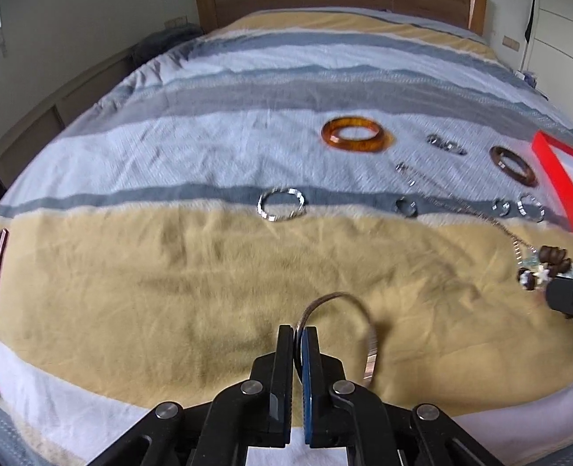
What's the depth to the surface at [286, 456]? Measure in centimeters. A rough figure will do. 11 cm
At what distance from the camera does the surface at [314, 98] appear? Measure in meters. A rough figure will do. 0.40 m
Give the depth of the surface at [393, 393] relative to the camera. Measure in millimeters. 133 mm
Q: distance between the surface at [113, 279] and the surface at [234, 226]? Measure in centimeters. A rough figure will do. 11 cm
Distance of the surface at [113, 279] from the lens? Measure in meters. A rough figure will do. 0.19 m
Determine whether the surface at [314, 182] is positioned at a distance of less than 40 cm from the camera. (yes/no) yes
